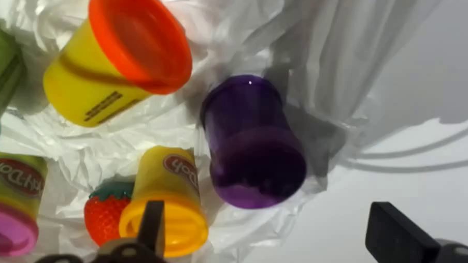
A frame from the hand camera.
- If the camera's view of one object were obstructed by the other after lining them up, which would be getting obstructed, the red strawberry at x=104, y=219 or the orange-lidded yellow cup at x=90, y=77?
= the red strawberry
- In a mirrored, selfie-style preview of this shot, which way from the purple cup at x=252, y=139 is the orange-lidded yellow cup at x=90, y=77: left or right?
= right
- If you slide a card upward over the picture from the bottom, which of the purple cup at x=252, y=139 or the red strawberry at x=104, y=219 disappears later?
= the purple cup
- Dragging both straight at the camera, does the orange-lidded yellow cup at x=90, y=77 reach it before the red strawberry at x=104, y=219?
= yes
- If the picture were mirrored top-to-bottom, would the purple cup at x=252, y=139 then sit nearer the bottom edge than the red strawberry at x=104, y=219?
= yes
- Turn this picture through a full turn: is the red strawberry at x=104, y=219 then on the right or left of it?
= left
